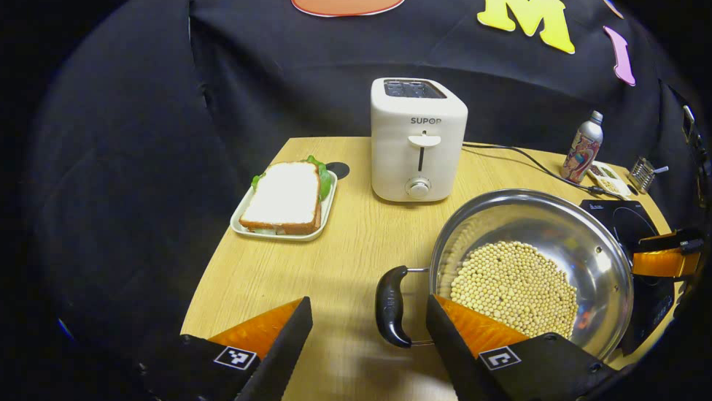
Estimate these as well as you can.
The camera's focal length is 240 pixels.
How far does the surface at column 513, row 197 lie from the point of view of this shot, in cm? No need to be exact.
21cm
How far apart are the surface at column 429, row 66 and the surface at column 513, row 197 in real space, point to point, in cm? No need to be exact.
39cm
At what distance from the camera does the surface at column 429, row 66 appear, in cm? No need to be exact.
42cm
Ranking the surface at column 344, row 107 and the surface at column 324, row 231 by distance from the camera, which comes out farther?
the surface at column 344, row 107
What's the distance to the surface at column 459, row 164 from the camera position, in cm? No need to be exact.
38cm
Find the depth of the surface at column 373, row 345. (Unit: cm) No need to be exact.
17cm
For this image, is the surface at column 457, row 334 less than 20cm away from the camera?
yep
